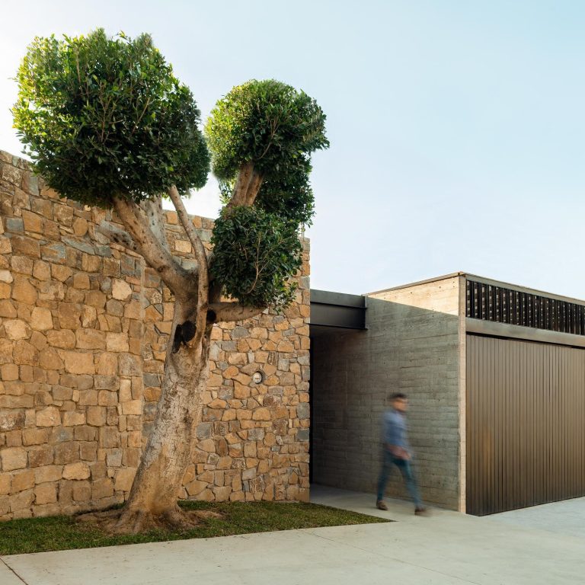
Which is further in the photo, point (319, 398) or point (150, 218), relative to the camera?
point (319, 398)

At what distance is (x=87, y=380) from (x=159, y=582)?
3024 mm

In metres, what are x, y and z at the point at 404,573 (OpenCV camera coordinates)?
(0.95, 2.37, 5.16)

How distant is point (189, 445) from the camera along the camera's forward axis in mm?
6355

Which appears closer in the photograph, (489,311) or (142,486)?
(142,486)

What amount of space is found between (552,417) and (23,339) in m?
8.84

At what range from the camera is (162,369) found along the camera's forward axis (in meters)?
7.84

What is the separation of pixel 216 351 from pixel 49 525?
3205 mm

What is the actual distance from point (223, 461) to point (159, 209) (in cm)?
364

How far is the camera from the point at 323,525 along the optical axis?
711 centimetres

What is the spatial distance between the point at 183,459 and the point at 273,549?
132 cm

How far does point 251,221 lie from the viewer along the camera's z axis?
20.4ft

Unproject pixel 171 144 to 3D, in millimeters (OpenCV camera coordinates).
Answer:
(-1193, -1464, 6027)

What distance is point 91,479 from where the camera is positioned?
271 inches

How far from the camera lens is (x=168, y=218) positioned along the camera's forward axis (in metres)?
8.25

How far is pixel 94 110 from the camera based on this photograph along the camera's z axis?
560 centimetres

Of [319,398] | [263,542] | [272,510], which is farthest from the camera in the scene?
[319,398]

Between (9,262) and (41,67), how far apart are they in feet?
6.43

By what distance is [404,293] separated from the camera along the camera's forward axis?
10.3 m

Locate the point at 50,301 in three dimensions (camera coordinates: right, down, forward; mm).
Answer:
(-2637, 96, 6648)

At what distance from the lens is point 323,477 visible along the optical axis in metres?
11.5

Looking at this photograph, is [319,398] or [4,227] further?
[319,398]

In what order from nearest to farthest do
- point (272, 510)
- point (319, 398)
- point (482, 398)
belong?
1. point (272, 510)
2. point (482, 398)
3. point (319, 398)
